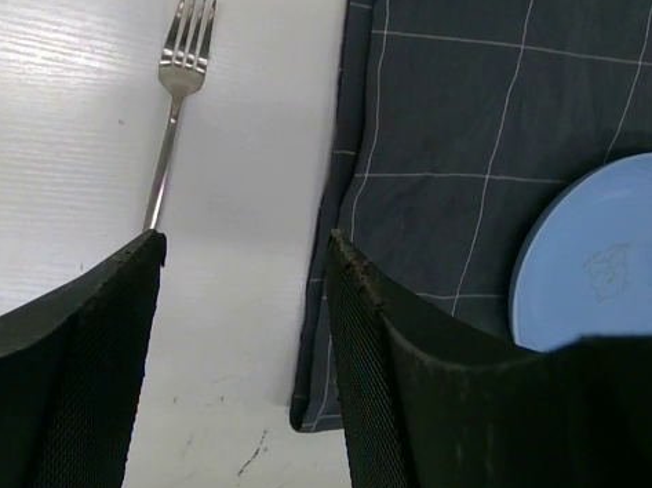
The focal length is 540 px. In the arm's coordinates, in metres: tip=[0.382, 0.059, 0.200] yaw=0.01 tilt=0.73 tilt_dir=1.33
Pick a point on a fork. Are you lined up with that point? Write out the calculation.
Fork: pixel (181, 69)
Where the gripper would land if lowered vertically: (186, 153)
Error right in the picture ≈ -0.002 m
Error up in the picture ≈ 0.050 m
Picture right, in the arm's axes = (cos(yaw), sin(yaw)) = (cos(0.01), sin(0.01)) = (1.000, 0.010)
Picture up, in the arm's axes = (-sin(yaw), cos(yaw)) = (-0.010, 1.000)
Move = error right × picture right + error up × picture up = -0.002 × (1.000, 0.010) + 0.050 × (-0.010, 1.000) = (-0.003, 0.050) m
Goal = tip + move = (0.382, 0.059) + (-0.003, 0.050) = (0.379, 0.109) m
Distance to move = √((-0.003)² + 0.050²) = 0.050 m
Lined up (within 0.02 m)? 0.050 ≥ 0.02, so no
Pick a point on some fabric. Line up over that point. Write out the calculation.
Fabric: pixel (524, 43)
Where the gripper would land if lowered vertically: (186, 153)
Error right in the picture ≈ 0.220 m
Error up in the picture ≈ 0.070 m
Picture right, in the arm's axes = (cos(yaw), sin(yaw)) = (cos(0.01), sin(0.01)) = (1.000, 0.010)
Picture up, in the arm's axes = (-sin(yaw), cos(yaw)) = (-0.010, 1.000)
Move = error right × picture right + error up × picture up = 0.220 × (1.000, 0.010) + 0.070 × (-0.010, 1.000) = (0.219, 0.072) m
Goal = tip + move = (0.382, 0.059) + (0.219, 0.072) = (0.601, 0.131) m
Distance to move = √(0.219² + 0.072²) = 0.231 m
Lined up to begin with (within 0.02 m)? 0.231 ≥ 0.02, so no
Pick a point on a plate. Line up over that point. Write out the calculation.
Plate: pixel (609, 263)
Where the gripper would land if lowered vertically: (186, 153)
Error right in the picture ≈ 0.320 m
Error up in the picture ≈ -0.091 m
Picture right, in the arm's axes = (cos(yaw), sin(yaw)) = (cos(0.01), sin(0.01)) = (1.000, 0.010)
Picture up, in the arm's axes = (-sin(yaw), cos(yaw)) = (-0.010, 1.000)
Move = error right × picture right + error up × picture up = 0.320 × (1.000, 0.010) + (-0.091) × (-0.010, 1.000) = (0.321, -0.088) m
Goal = tip + move = (0.382, 0.059) + (0.321, -0.088) = (0.703, -0.029) m
Distance to move = √(0.321² + (-0.088)²) = 0.333 m
Lined up to begin with (within 0.02 m)? 0.333 ≥ 0.02, so no
